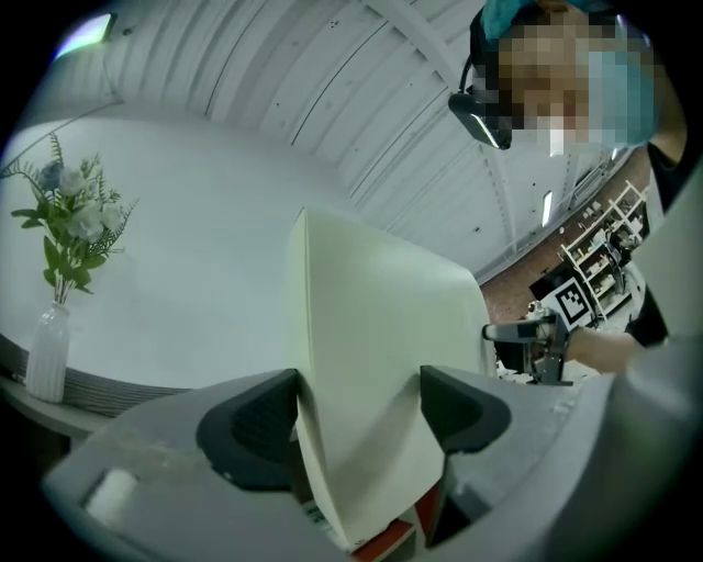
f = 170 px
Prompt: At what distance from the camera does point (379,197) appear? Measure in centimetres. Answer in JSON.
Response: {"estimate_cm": 171.4}

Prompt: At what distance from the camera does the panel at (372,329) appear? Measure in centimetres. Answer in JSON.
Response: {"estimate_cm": 10.9}

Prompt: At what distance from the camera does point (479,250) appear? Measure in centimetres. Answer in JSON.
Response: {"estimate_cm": 337.9}

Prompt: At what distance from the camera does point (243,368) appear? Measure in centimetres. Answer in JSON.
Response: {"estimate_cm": 23.0}

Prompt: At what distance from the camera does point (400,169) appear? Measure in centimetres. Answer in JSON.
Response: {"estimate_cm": 148.2}

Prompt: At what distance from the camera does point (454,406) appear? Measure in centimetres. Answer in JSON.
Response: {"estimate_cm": 7.0}

